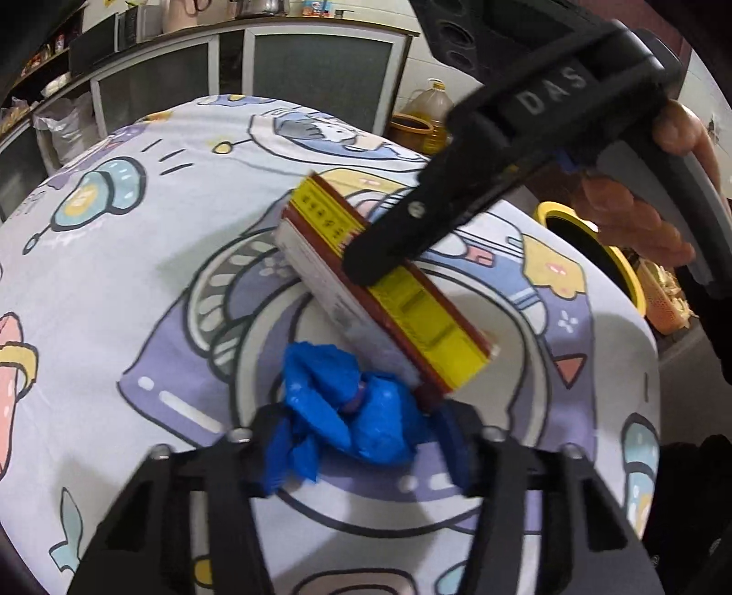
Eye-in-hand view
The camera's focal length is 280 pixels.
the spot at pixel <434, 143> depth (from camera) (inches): 60
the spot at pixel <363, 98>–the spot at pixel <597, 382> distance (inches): 49
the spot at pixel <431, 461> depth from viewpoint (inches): 4
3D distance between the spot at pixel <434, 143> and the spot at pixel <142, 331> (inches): 73
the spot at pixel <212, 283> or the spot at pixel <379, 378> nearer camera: spot at pixel <379, 378>
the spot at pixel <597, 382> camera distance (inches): 6
